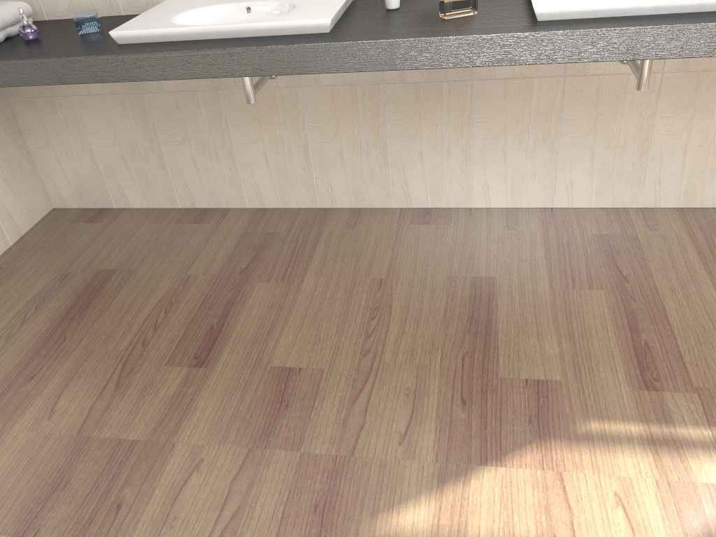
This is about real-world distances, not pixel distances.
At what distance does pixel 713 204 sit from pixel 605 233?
43cm

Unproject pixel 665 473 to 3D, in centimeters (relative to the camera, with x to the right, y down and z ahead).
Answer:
(68, 45, 137)

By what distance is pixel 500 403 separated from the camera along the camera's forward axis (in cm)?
158

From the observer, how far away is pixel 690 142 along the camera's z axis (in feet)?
6.95

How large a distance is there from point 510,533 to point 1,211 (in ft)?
7.26

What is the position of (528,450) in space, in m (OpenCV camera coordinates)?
(0.40, 0.43, 1.46)

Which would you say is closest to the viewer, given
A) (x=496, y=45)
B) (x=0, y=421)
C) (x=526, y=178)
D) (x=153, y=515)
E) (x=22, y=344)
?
(x=153, y=515)

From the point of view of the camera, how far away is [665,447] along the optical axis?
1.43 m

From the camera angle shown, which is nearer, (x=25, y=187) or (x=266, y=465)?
(x=266, y=465)

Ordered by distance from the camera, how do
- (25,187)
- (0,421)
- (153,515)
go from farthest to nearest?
(25,187) → (0,421) → (153,515)

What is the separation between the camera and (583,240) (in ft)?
7.05

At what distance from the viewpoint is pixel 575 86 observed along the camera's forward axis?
2073 mm

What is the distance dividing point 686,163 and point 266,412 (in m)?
1.66

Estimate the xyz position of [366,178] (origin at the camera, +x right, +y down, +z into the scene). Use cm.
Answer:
(3, -35, 240)

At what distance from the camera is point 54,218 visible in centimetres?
266

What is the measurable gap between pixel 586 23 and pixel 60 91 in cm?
193

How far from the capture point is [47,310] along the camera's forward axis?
211cm

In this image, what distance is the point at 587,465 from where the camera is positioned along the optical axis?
141 centimetres

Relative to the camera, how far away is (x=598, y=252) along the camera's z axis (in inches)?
82.0

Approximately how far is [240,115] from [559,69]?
114 cm

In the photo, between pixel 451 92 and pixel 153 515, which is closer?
pixel 153 515

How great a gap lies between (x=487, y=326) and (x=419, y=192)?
0.75 m
